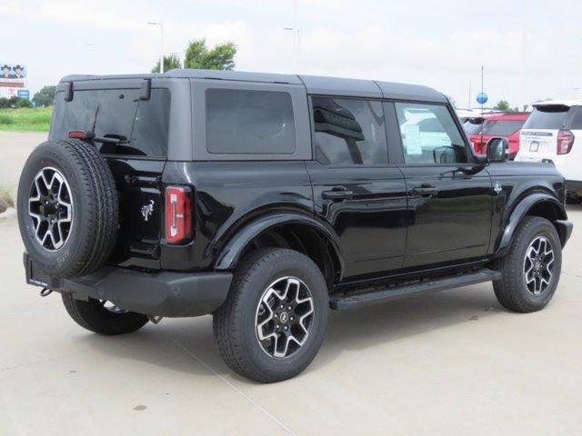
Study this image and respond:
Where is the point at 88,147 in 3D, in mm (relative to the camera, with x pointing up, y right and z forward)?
(394, -1130, 4312)

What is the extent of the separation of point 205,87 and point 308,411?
6.16ft

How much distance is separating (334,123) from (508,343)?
6.49 feet

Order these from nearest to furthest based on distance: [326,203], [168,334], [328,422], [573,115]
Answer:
[328,422] → [326,203] → [168,334] → [573,115]

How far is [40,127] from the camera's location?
5197 cm

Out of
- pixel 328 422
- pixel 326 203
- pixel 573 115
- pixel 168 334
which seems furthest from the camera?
pixel 573 115

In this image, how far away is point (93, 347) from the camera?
5.27 m

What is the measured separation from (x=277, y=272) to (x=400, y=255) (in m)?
1.16

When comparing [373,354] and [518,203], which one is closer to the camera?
[373,354]

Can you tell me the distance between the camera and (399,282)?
545cm

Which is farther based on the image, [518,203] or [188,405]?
[518,203]

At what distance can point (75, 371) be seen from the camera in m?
4.76

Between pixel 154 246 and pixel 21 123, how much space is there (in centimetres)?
5586

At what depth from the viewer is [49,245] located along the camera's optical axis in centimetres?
443

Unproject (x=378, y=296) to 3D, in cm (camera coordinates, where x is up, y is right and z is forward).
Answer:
(-52, 58, 509)

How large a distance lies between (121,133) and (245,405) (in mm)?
1717

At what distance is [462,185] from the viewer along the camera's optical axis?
5660mm

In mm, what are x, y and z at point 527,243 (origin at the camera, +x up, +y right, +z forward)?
(-205, 1873, 6105)

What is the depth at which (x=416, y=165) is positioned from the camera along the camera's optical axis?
17.8 ft

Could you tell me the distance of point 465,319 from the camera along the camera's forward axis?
6129 mm

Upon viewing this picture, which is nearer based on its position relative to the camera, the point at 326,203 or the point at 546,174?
the point at 326,203

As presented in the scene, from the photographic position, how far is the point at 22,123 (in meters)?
57.1

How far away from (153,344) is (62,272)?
1261mm
